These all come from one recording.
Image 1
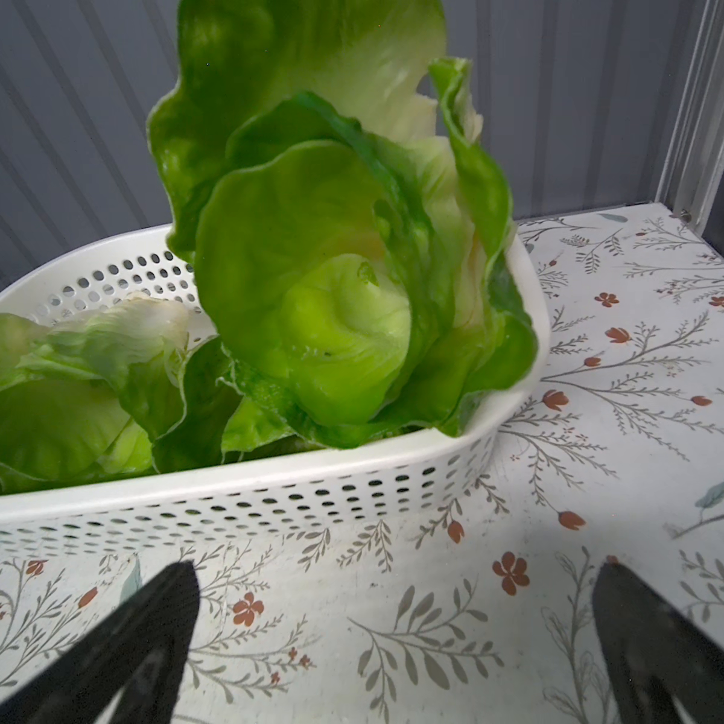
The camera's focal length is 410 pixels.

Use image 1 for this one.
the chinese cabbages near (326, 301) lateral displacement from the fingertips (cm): 2.9 to the left
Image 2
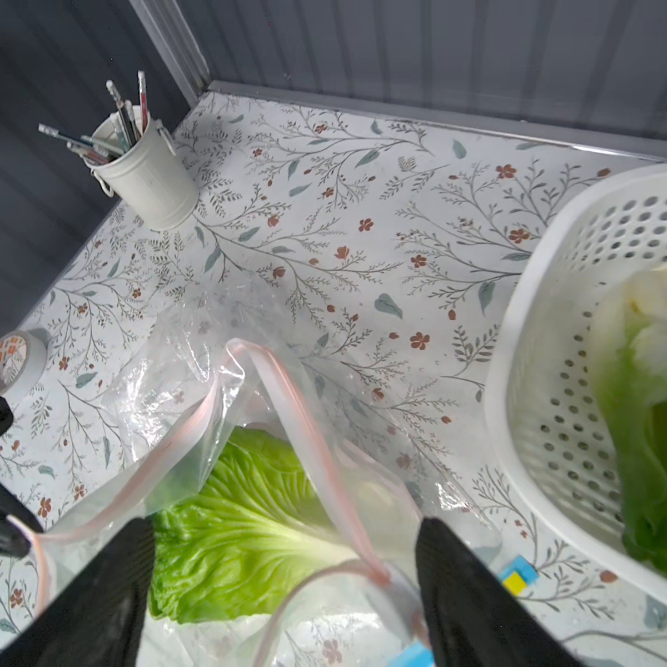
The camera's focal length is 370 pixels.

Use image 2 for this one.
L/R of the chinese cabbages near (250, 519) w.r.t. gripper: left
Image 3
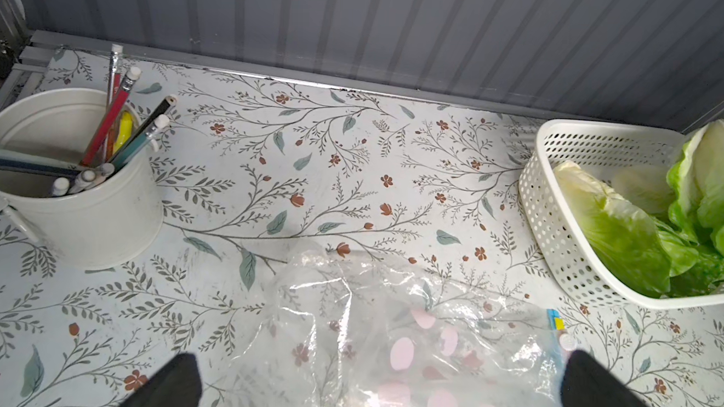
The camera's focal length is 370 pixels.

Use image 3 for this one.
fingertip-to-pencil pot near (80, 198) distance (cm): 25.0
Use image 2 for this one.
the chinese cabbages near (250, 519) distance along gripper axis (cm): 9.1
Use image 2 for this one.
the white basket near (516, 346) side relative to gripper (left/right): right
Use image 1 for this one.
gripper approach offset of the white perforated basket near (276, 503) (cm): 6.7
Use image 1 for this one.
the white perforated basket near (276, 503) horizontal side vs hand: left
